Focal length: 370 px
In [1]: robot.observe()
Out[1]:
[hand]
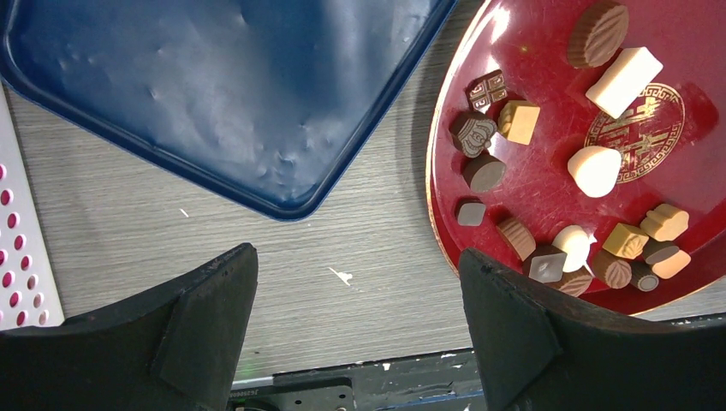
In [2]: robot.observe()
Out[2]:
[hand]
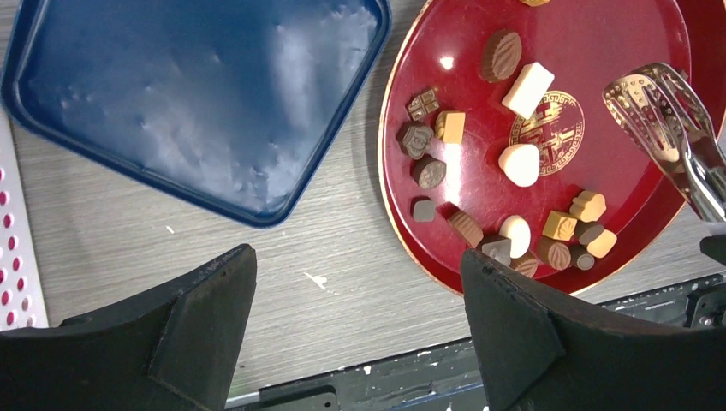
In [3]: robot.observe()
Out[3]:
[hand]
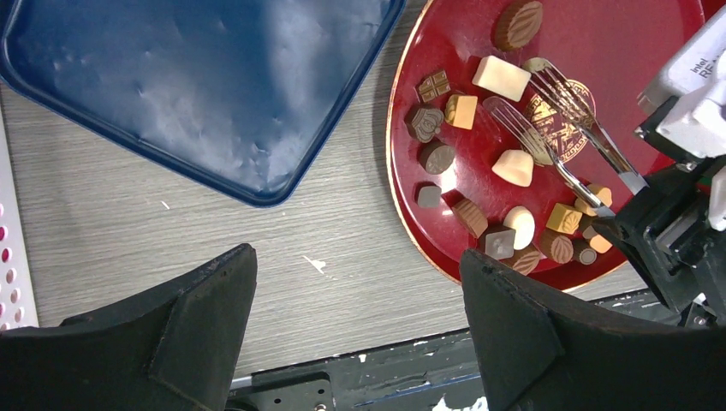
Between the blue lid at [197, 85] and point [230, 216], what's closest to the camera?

The blue lid at [197, 85] is closer.

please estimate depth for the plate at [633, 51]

About 0.290m.

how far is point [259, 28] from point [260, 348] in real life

Around 0.256m.

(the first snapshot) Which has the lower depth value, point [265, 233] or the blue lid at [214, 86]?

Pretty sure it's the blue lid at [214, 86].

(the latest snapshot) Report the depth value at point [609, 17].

Around 0.276m.

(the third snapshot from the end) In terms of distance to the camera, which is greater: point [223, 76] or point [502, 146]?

Point [502, 146] is the farther one.

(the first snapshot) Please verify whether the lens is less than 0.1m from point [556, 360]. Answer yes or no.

yes

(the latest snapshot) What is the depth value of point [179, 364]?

Its depth is about 0.086m.

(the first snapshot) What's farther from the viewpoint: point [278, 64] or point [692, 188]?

Point [692, 188].

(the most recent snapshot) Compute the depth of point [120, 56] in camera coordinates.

Estimated at 0.222m.

